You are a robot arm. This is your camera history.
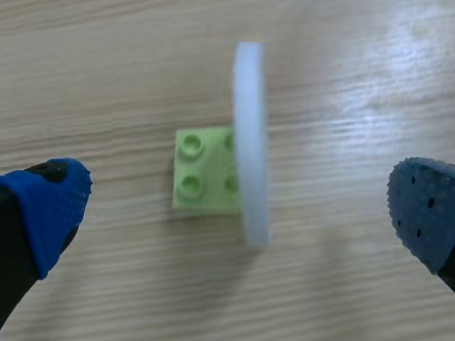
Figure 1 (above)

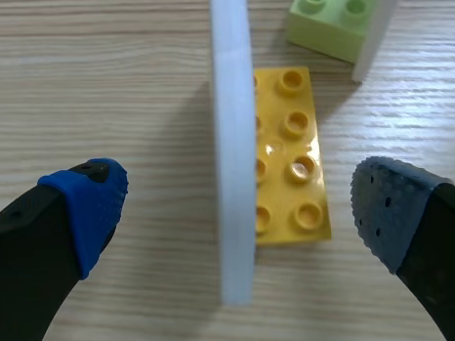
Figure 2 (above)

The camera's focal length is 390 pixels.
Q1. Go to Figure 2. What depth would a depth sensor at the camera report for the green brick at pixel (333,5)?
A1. Approximately 15.1 cm

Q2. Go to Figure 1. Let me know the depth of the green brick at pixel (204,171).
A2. Approximately 15.9 cm

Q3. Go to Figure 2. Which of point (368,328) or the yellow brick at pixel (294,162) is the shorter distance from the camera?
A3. The yellow brick at pixel (294,162)

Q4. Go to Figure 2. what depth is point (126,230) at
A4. Approximately 15.7 cm

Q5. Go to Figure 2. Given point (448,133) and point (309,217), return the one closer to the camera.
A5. Point (309,217)

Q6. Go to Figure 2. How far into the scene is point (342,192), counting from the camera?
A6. Approximately 15.7 cm

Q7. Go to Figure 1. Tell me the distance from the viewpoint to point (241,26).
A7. Approximately 19.5 cm

